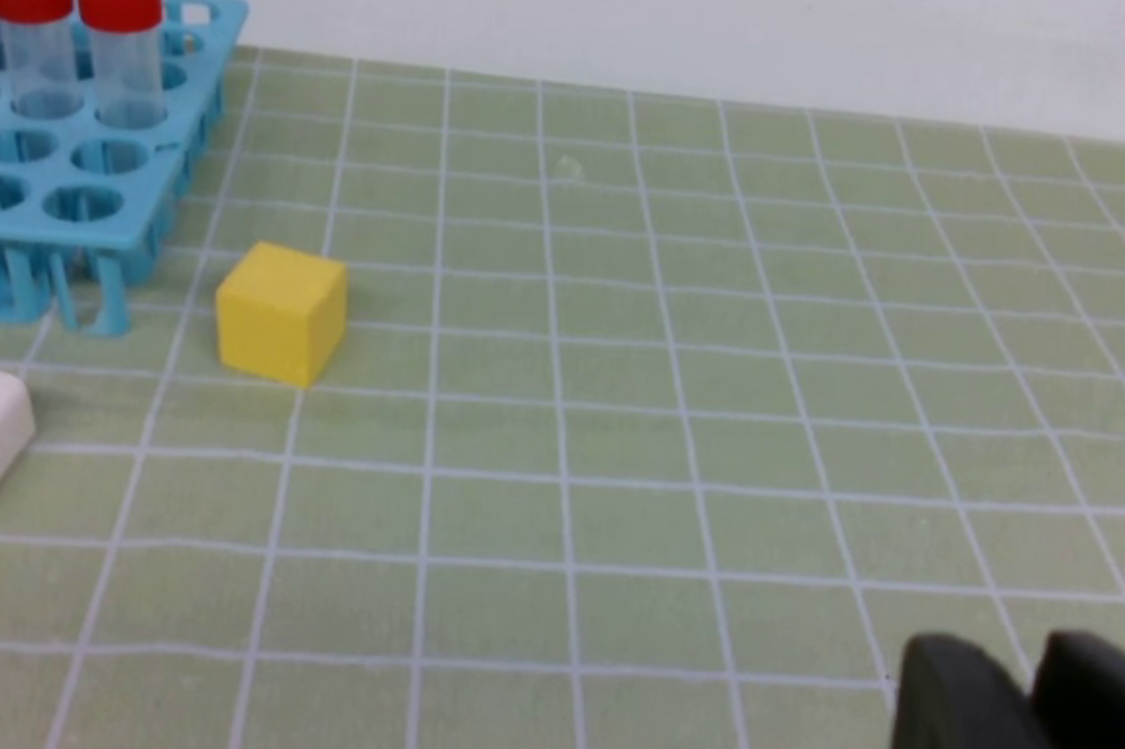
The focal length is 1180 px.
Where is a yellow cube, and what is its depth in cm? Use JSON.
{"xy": [282, 299], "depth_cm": 44.2}
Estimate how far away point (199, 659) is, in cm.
36.3
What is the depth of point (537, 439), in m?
0.46
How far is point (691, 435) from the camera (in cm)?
47.2
